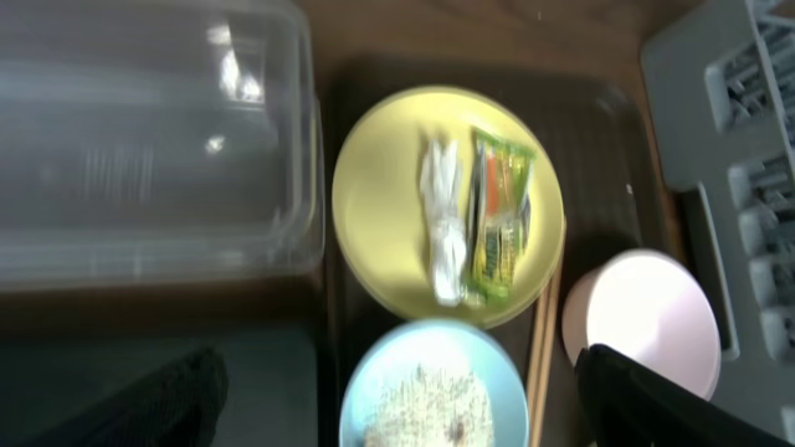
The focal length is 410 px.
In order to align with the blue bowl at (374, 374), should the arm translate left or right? left
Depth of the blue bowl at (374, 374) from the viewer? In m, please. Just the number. 0.268
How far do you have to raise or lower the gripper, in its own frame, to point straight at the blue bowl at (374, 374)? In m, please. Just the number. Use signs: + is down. 0.135
